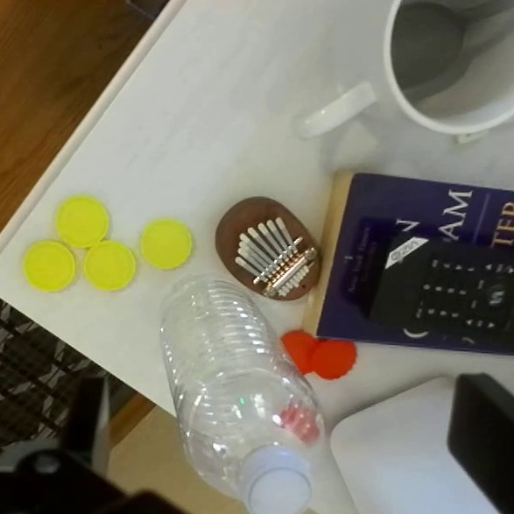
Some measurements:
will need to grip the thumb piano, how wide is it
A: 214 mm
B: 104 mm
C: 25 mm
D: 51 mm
D
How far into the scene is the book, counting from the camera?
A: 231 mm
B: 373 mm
B
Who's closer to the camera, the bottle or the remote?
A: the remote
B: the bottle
B
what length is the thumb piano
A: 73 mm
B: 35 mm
A
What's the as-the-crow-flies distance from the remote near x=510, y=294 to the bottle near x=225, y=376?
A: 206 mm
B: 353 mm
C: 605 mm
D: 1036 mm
A
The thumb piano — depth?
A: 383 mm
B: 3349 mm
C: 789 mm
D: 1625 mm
A
